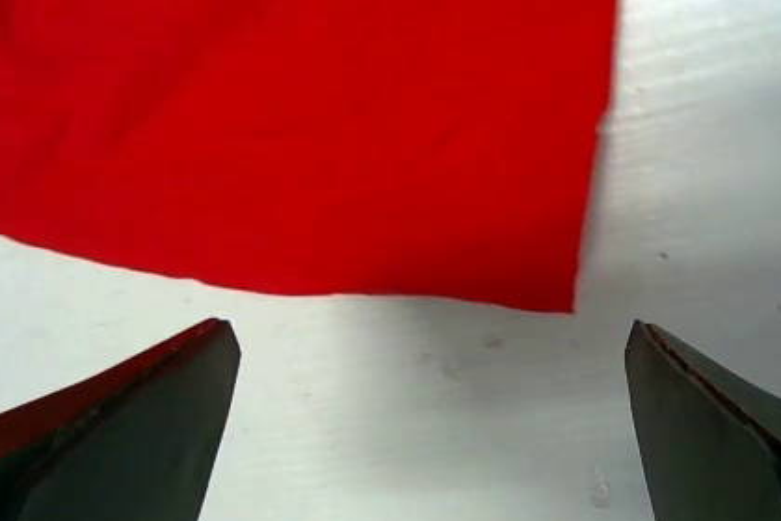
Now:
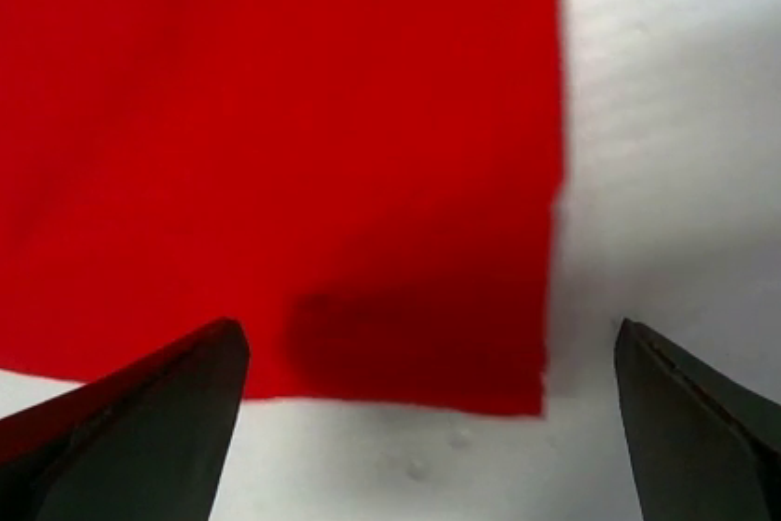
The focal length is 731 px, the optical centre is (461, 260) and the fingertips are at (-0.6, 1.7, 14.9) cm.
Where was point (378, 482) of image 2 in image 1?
[413, 378]
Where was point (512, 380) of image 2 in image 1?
[547, 284]
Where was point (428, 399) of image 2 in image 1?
[469, 299]
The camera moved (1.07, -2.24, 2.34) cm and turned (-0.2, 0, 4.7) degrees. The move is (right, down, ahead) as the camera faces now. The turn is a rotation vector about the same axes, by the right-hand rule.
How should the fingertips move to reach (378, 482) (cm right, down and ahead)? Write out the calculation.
Same point in image 1: (413, 378)
Lens distortion: small
Corrected for the turn = (413, 378) rotated by (0.2, 0, -4.7) degrees = (423, 379)
Shift in y = 379 − 482 = -103 px
Pixels from centre = 379 − 260 = 119 px
Depth = (focal length × move down − pixels from centre × move ahead) ÷ shift = (731 × (-2.24) − 119 × 2.34) ÷ (-103) = (-1637.44 − 278.46) ÷ (-103) = -1915.9 ÷ (-103) = 18.6 cm
Right of the camera = (x − centre x) × depth ÷ focal length = (378 − 461) × 18.6 ÷ 731 = -2.1 cm
Down from the camera = (y − centre y) × depth ÷ focal length = (482 − 260) × 18.6 ÷ 731 = 5.6 cm
From the fingertips = (right, down, depth) − fingertips = (-2.1, 5.6, 18.6) − (-0.6, 1.7, 14.9) = (-1.5, 3.9, 3.7) cm
Between the fingers? no
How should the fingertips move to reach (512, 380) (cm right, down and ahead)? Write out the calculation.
Same point in image 1: (547, 284)
Lens distortion: small
Corrected for the turn = (547, 284) rotated by (0.2, 0, -4.7) degrees = (549, 274)
Shift in y = 274 − 380 = -106 px
Pixels from centre = 274 − 260 = 14 px
Depth = (focal length × move down − pixels from centre × move ahead) ÷ shift = (731 × (-2.24) − 14 × 2.34) ÷ (-106) = (-1637.44 − 32.76) ÷ (-106) = -1670.2 ÷ (-106) = 15.8 cm
Right of the camera = (x − centre x) × depth ÷ focal length = (512 − 461) × 15.8 ÷ 731 = 1.1 cm
Down from the camera = (y − centre y) × depth ÷ focal length = (380 − 260) × 15.8 ÷ 731 = 2.6 cm
From the fingertips = (right, down, depth) − fingertips = (1.1, 2.6, 15.8) − (-0.6, 1.7, 14.9) = (1.7, 0.9, 0.9) cm
Between the fingers? maybe
